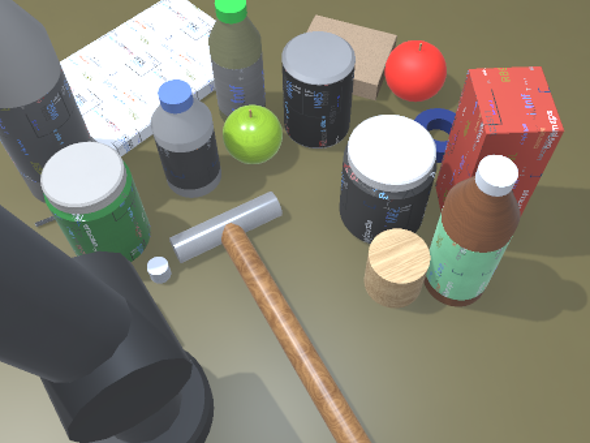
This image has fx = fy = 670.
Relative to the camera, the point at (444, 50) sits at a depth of 81.2 cm.
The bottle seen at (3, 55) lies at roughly 53.2 cm from the camera.
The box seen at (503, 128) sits 52.1 cm from the camera.
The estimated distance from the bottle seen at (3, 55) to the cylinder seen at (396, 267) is 36.8 cm.
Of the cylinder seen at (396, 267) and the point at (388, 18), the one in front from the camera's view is the cylinder seen at (396, 267).
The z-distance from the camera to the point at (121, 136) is 72.3 cm.
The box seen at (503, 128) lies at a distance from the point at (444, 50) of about 32.4 cm.
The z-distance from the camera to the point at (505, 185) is 48.9 cm.
